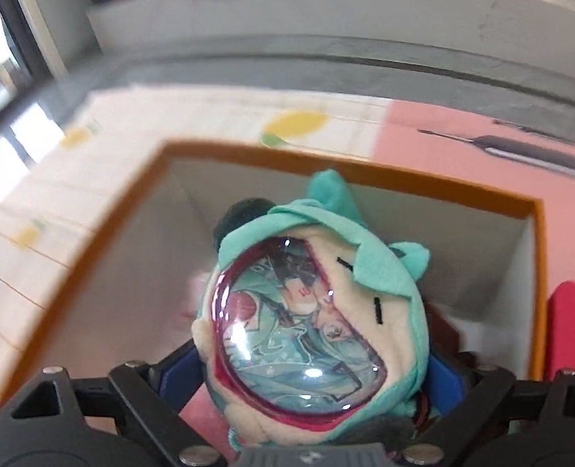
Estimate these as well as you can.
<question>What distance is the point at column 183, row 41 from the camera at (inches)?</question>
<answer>I'd say 68.5 inches.</answer>
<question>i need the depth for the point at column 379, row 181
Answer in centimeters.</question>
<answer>18.2 centimeters from the camera.</answer>
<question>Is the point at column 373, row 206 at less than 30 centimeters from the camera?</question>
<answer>Yes.</answer>
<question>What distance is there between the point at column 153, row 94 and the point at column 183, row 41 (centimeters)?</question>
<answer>About 151.0 centimeters.</answer>
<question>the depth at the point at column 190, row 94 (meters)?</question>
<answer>Roughly 0.474 meters.</answer>
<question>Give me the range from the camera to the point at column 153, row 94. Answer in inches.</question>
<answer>Its depth is about 19.7 inches.</answer>
